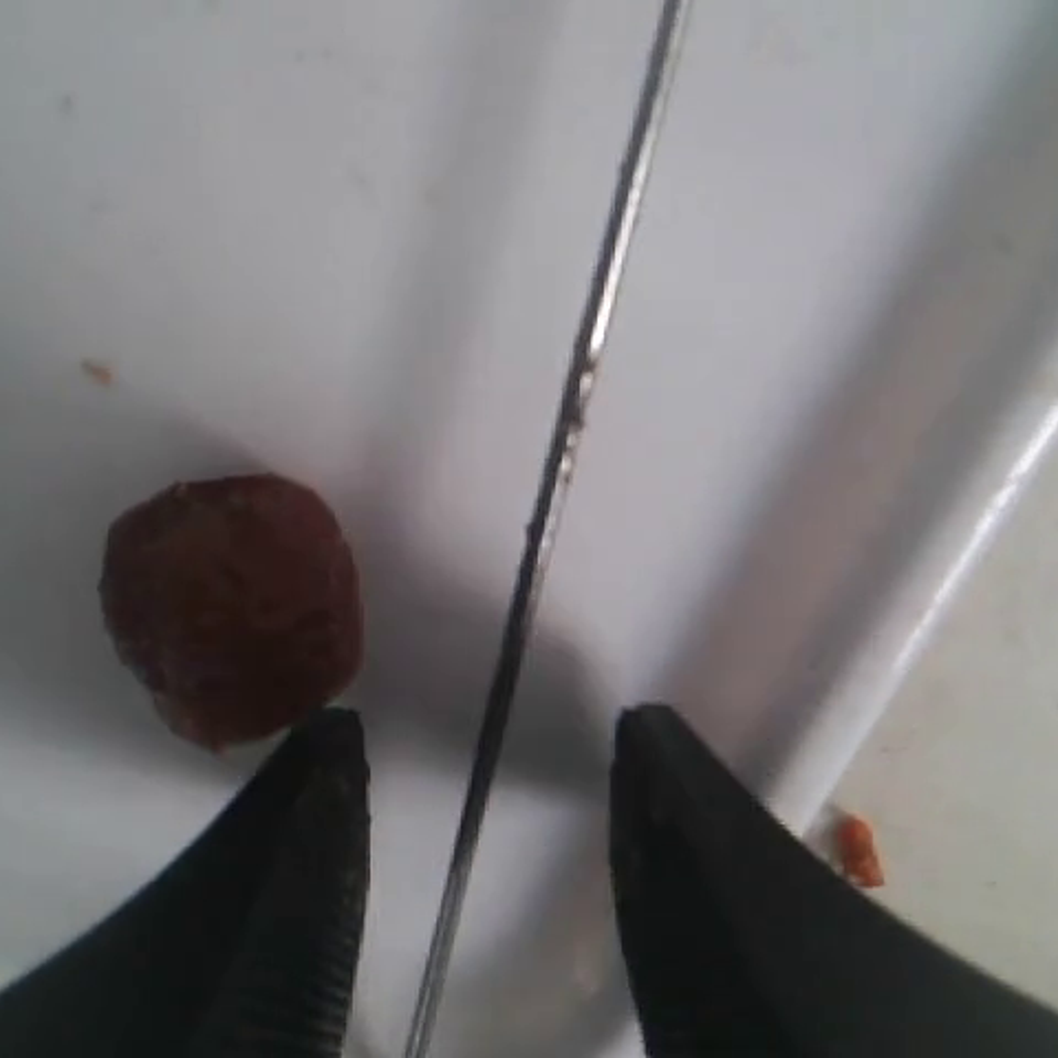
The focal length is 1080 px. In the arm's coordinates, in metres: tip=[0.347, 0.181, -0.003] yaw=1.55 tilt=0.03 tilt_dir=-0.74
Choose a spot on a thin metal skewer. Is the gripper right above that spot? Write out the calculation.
Thin metal skewer: at (664, 56)
Going straight down, the gripper lands at: (495, 747)
Error right in the picture ≈ 0.013 m
Error up in the picture ≈ 0.076 m
Picture right, in the arm's axes = (cos(yaw), sin(yaw)) = (cos(1.55), sin(1.55)) = (0.021, 1.000)
Picture up, in the arm's axes = (-sin(yaw), cos(yaw)) = (-1.000, 0.021)
Move = error right · picture right + error up · picture up = 0.013 · (0.021, 1.000) + 0.076 · (-1.000, 0.021) = (-0.076, 0.015) m
Goal = tip + move = (0.347, 0.181) + (-0.076, 0.015) = (0.271, 0.196) m
Distance to move = √((-0.076)² + 0.015²) = 0.077 m
Lined up (within 0.02 m)? 0.077 ≥ 0.02, so no
